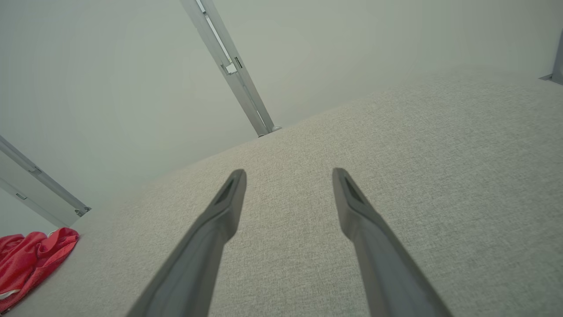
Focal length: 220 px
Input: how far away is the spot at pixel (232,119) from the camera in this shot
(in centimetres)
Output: Approximately 77.5 cm
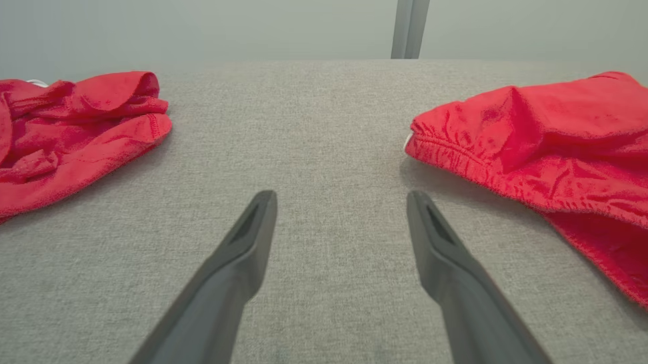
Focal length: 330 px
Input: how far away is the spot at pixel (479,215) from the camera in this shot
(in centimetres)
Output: Approximately 21.2 cm
